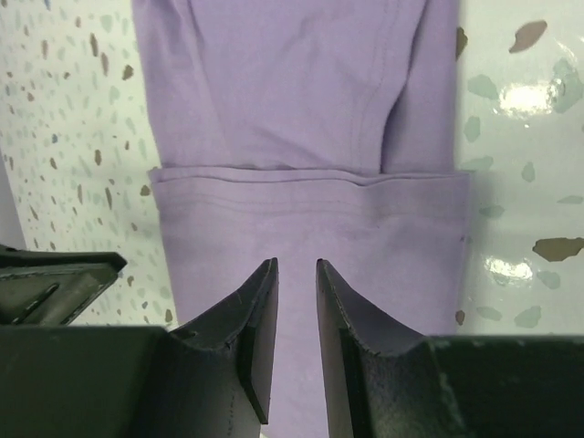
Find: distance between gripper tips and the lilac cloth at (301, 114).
0.109 metres
